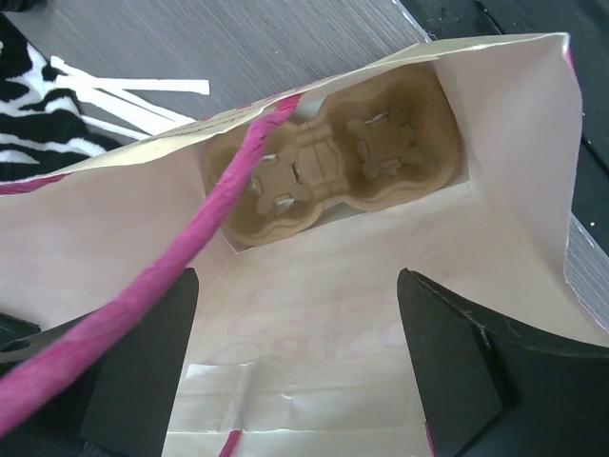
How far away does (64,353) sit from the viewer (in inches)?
2.68

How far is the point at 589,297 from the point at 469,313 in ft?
1.132

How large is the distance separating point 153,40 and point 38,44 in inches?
8.11

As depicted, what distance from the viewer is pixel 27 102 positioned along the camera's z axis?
1.598ft

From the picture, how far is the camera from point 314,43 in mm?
343

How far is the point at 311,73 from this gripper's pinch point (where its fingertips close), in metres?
0.269

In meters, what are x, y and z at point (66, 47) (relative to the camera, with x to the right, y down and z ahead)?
(-0.308, -0.236, 0.475)

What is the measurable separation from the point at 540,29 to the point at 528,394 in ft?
0.976

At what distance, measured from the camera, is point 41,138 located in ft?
1.615

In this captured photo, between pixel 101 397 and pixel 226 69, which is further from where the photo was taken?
pixel 226 69

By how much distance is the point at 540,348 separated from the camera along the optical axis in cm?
7.0

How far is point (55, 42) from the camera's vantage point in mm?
480

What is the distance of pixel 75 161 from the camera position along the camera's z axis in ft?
1.602

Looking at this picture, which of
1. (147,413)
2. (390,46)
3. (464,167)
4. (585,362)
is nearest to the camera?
(585,362)

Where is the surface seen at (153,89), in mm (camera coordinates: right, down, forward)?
(-182, -170, 446)

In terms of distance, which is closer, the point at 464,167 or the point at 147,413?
the point at 147,413

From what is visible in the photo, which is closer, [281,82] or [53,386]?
[53,386]

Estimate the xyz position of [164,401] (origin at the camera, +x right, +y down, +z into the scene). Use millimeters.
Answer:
(-43, 52, 113)

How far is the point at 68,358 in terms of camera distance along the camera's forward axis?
67 millimetres

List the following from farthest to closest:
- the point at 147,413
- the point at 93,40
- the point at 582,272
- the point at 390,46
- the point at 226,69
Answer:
the point at 93,40, the point at 226,69, the point at 582,272, the point at 390,46, the point at 147,413

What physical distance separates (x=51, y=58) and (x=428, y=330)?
594mm

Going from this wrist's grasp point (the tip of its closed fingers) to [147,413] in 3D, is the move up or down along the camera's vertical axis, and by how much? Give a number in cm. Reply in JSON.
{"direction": "down", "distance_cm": 3.2}

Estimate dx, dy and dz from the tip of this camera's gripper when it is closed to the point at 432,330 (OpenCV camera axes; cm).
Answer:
(4.1, 1.2, -3.8)

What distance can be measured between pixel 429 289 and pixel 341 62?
283mm

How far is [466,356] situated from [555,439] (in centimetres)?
2.7

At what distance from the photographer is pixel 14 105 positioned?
475mm

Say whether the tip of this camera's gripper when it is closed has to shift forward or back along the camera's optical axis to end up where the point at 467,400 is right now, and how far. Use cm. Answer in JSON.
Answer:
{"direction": "back", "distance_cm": 6.1}
